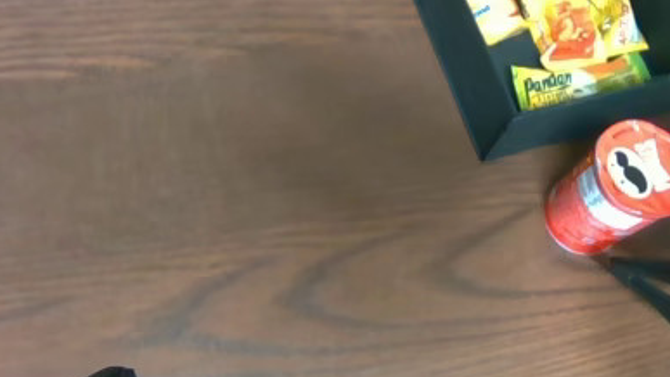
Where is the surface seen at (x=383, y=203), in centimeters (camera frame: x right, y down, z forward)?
(3.9, 1.2, 44.6)

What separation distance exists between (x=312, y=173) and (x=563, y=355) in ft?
0.783

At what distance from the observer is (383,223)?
44.0cm

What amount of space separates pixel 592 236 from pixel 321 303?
8.15 inches

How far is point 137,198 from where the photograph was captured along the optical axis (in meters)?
0.442

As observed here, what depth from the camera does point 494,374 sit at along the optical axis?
400mm

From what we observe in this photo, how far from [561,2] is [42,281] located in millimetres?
470

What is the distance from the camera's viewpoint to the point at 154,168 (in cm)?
45.1

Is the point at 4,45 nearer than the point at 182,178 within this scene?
No

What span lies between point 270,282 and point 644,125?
0.288m

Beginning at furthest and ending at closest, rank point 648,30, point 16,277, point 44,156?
point 648,30
point 44,156
point 16,277

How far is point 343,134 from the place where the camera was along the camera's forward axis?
46.7 centimetres

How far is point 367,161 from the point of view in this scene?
1.504 ft

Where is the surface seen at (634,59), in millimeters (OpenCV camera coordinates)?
(266, -115, 474)

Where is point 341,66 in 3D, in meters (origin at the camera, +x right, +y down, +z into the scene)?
(0.007, -0.105, 0.490)

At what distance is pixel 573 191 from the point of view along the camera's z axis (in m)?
0.391

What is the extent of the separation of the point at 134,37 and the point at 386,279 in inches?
11.54

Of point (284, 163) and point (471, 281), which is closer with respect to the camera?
point (471, 281)

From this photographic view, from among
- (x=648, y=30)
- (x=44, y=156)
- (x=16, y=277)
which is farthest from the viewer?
(x=648, y=30)

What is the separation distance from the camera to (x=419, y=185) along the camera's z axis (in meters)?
0.452

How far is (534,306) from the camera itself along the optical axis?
1.373 ft

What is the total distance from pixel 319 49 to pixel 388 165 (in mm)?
123

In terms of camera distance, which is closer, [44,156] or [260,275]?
[260,275]
